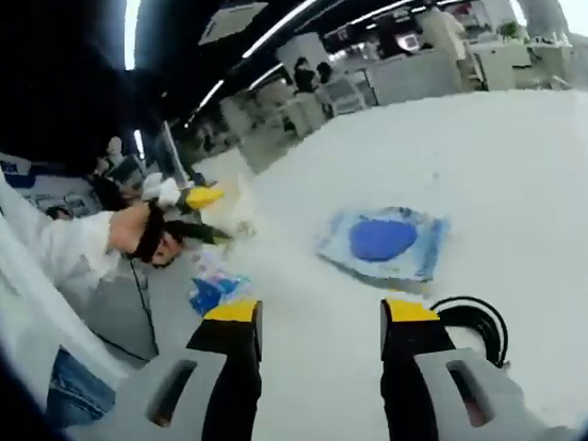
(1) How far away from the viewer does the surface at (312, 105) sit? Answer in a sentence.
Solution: The surface at (312, 105) has a depth from the camera of 345cm.
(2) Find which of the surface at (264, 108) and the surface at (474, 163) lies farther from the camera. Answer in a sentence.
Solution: Comparing how far the surface at (264, 108) and the surface at (474, 163) are from the camera, the farther is the surface at (264, 108).
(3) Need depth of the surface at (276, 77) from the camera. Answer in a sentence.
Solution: Along the camera's viewing axis, the surface at (276, 77) is 446cm out.
